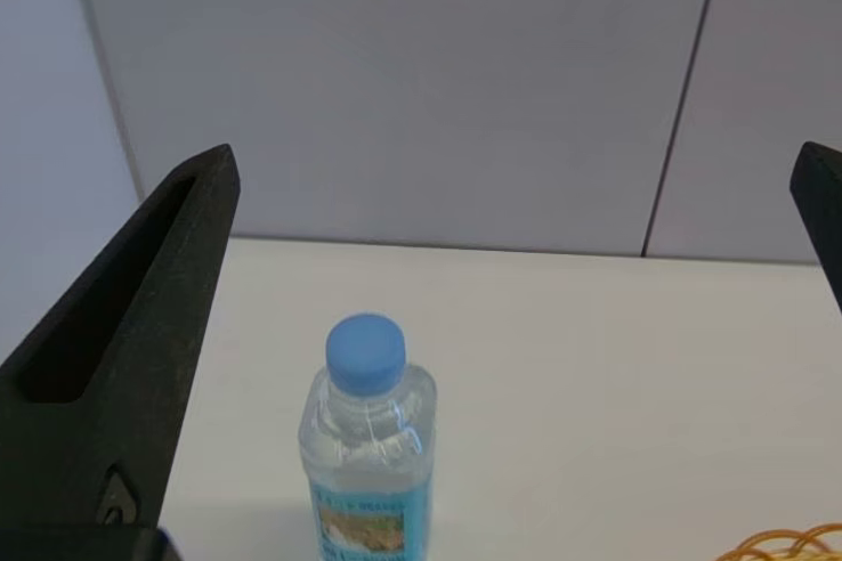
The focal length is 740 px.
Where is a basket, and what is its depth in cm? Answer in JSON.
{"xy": [841, 553], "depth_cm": 37.9}
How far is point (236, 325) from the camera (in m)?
0.538
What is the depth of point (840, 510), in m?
0.439
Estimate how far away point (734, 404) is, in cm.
50.0
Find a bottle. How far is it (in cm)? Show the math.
Position in the image: (364, 437)
Edges: (300, 446), (433, 450)
Apparent size = sqrt((433 - 300)^2 + (450 - 446)^2) = 133 px
True size: about 5.9 cm
Depth = focal length * true size / apparent size = 740 * 5.9 / 133 = 32.8 cm
